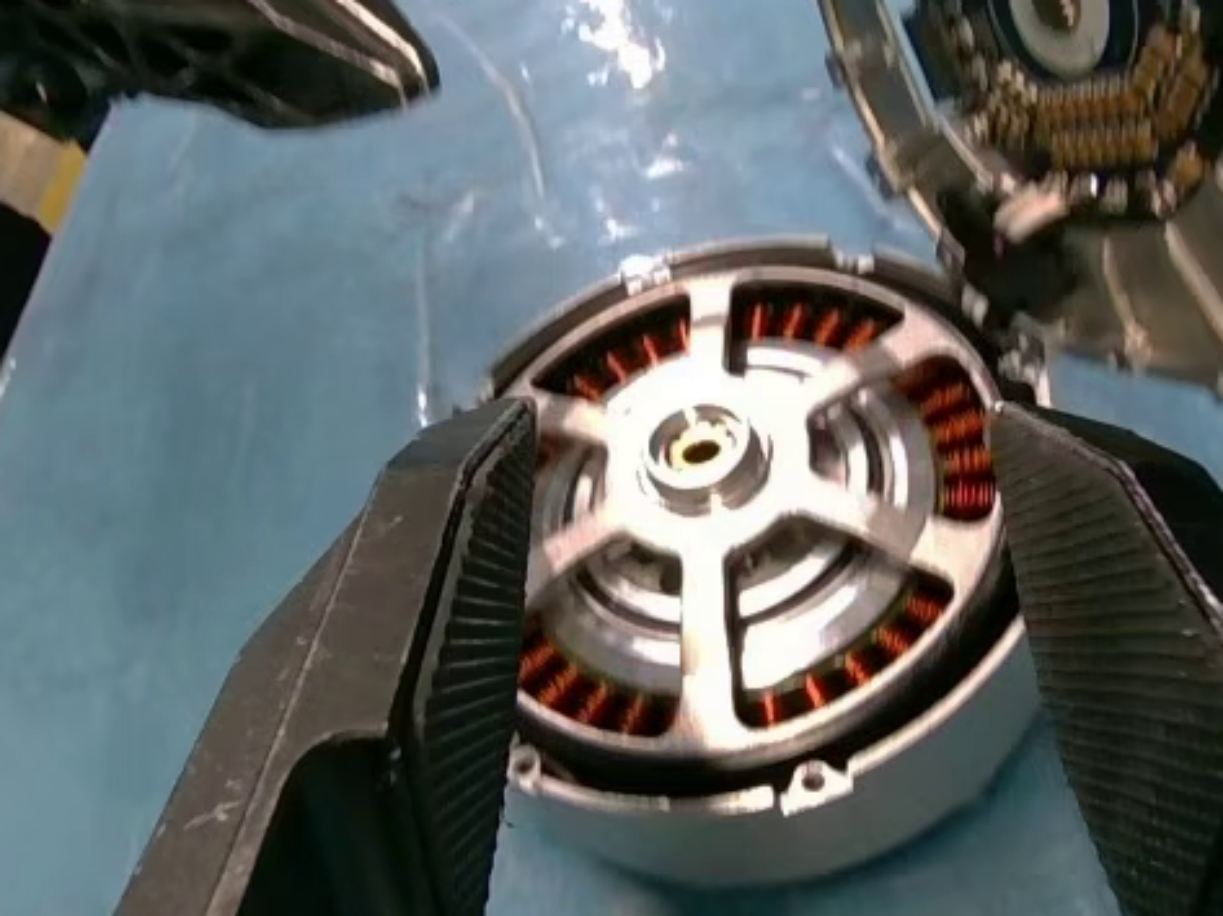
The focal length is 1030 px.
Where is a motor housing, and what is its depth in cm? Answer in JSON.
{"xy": [738, 806], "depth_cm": 11.0}
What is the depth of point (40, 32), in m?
0.15
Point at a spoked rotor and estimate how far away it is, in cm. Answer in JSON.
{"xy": [722, 518], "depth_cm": 13.5}
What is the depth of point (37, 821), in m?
0.17
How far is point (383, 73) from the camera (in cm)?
12.9
